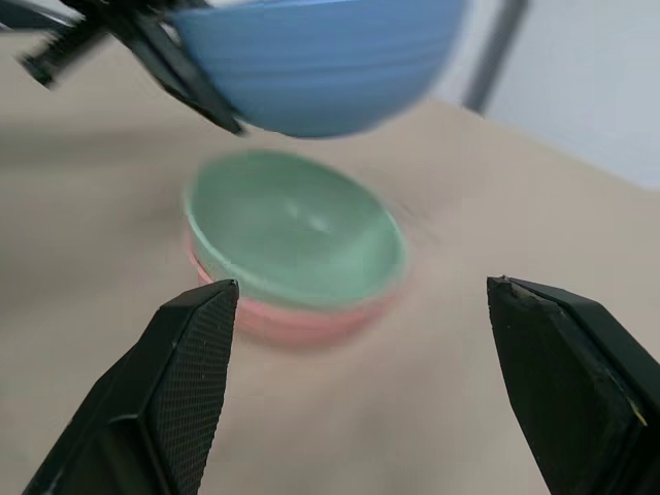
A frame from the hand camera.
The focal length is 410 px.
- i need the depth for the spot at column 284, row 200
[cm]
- 31 cm
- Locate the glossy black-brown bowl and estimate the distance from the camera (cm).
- glossy black-brown bowl not found
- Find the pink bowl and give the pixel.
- column 299, row 320
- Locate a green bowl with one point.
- column 295, row 227
